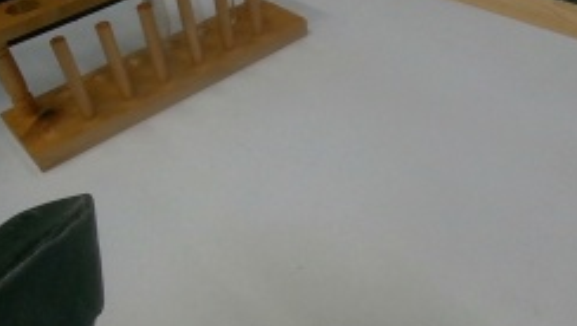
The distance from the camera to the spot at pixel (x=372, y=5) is 477 mm.
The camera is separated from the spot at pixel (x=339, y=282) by 258 mm.
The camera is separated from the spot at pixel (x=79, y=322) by 79 mm.
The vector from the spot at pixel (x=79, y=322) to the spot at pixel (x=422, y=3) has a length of 454 mm.
